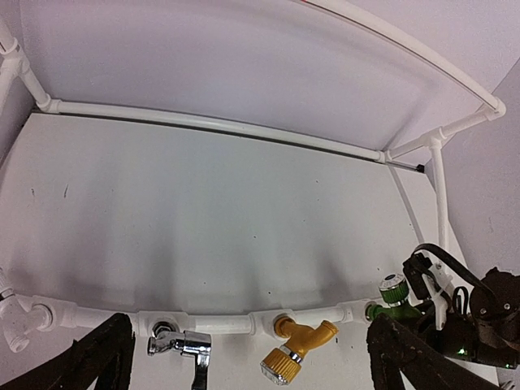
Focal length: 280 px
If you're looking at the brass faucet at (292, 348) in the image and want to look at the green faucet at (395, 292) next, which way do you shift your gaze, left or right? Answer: right
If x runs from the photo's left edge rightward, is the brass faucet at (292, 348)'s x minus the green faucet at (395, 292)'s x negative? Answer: yes
